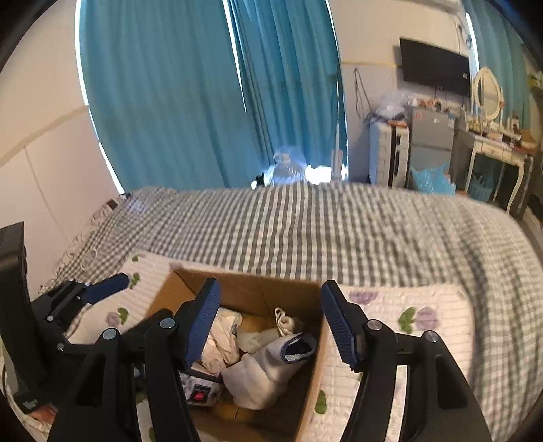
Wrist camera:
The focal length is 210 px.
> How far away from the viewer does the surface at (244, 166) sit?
188.5cm
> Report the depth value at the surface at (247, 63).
156.0cm
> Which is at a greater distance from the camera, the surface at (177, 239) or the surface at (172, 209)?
the surface at (172, 209)
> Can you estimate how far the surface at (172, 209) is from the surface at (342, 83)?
177.1cm
